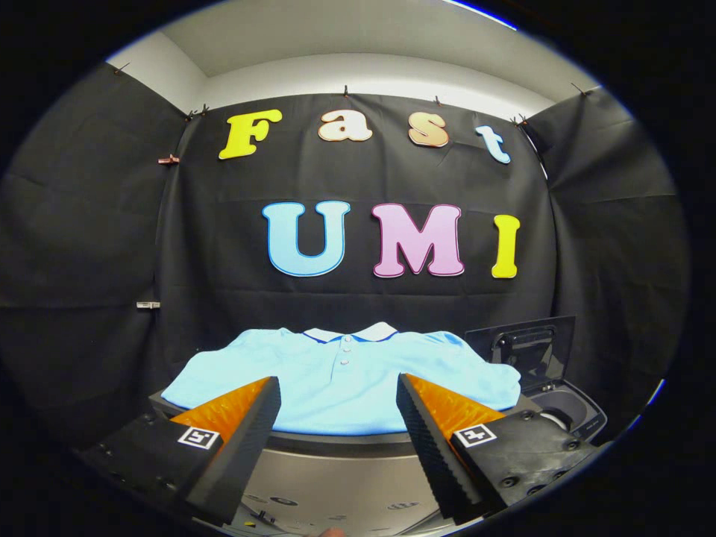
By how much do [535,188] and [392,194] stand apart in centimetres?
79.2

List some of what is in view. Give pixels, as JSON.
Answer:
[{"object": "light blue polo shirt", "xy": [342, 380]}, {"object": "small washing machine", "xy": [577, 418]}, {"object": "grey platform", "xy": [335, 441]}]

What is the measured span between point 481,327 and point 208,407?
1.029 m

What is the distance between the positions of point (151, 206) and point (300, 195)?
653mm

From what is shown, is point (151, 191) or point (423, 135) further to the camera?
point (423, 135)

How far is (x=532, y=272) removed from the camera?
893 millimetres

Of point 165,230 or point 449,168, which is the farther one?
point 449,168

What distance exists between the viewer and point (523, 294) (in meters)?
0.893

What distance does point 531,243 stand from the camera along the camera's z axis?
893 millimetres

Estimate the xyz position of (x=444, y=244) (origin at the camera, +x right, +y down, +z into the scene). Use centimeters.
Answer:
(33.6, -10.8, 88.1)

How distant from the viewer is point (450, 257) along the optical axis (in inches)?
34.76

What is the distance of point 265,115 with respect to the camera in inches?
32.14

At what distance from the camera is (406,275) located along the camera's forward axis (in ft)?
2.873

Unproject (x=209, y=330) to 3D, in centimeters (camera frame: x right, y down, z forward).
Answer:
(-59.2, 28.7, 80.2)

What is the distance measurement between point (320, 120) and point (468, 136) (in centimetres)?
69.4

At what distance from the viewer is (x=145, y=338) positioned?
0.626 metres

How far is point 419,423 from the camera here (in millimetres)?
87

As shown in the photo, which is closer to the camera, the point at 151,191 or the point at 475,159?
the point at 151,191
